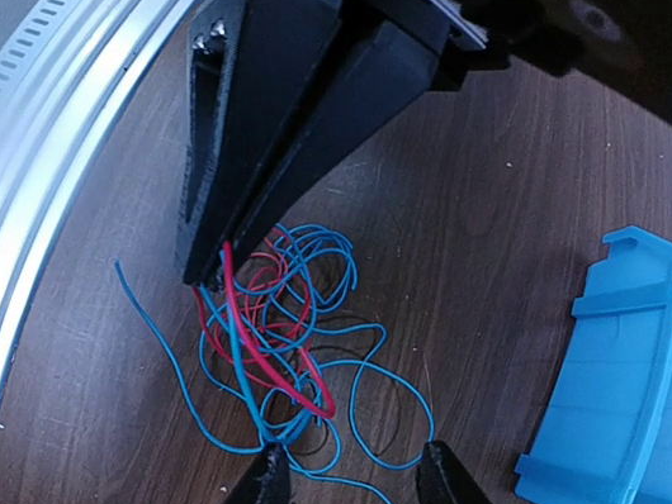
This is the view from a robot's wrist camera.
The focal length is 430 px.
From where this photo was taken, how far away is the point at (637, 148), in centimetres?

39.3

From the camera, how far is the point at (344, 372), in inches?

10.5

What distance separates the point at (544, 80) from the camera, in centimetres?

36.9

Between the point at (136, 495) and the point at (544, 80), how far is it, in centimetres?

48.5

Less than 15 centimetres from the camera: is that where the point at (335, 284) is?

no

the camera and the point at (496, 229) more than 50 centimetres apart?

no

